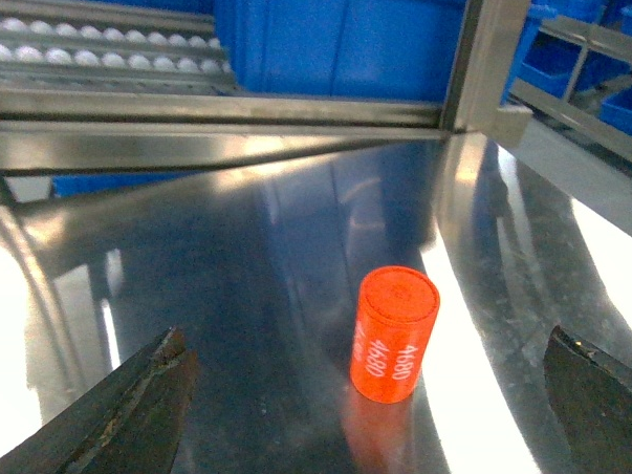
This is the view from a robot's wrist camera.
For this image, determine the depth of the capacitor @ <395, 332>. 23 centimeters.
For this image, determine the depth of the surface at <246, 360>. 30 centimeters.
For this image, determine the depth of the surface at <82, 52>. 67 centimeters.
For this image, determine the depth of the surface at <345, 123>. 60 centimeters.
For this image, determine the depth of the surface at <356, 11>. 55 centimeters.
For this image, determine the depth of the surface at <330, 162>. 54 centimeters.
